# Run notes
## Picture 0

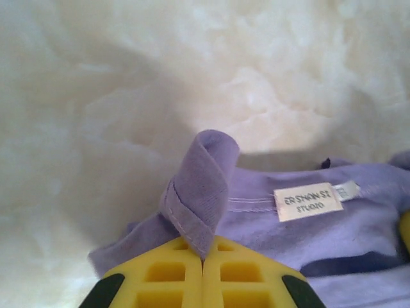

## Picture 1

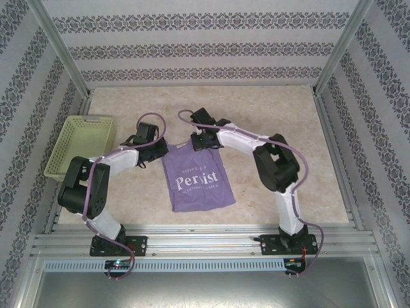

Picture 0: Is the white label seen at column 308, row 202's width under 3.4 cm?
yes
